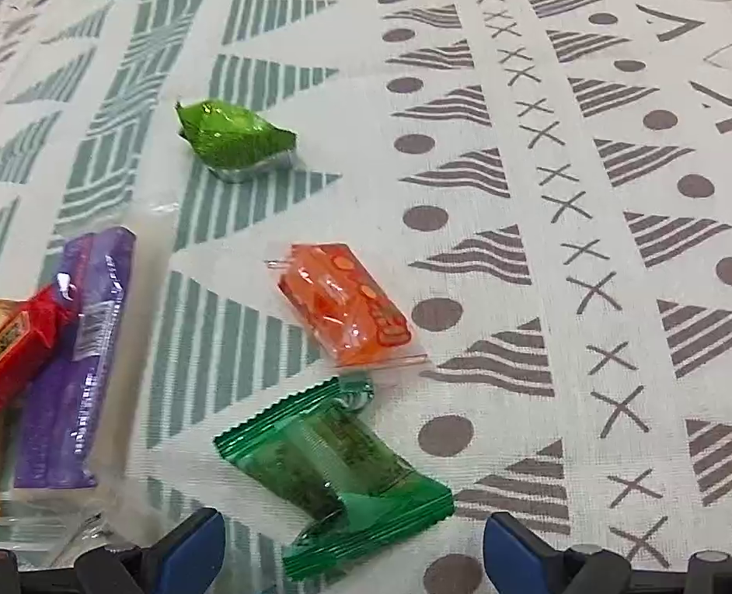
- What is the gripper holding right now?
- Nothing
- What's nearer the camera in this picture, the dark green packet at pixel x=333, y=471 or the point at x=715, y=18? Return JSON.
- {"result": "dark green packet at pixel x=333, y=471"}
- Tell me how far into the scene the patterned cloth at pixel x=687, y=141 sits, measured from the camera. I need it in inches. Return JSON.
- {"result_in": 9.6}
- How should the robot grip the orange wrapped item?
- Gently, without crushing it
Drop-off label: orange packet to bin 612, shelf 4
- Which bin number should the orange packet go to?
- Bin 612
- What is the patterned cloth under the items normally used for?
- Covering a surface
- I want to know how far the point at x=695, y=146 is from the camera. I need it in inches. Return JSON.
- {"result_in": 9.5}
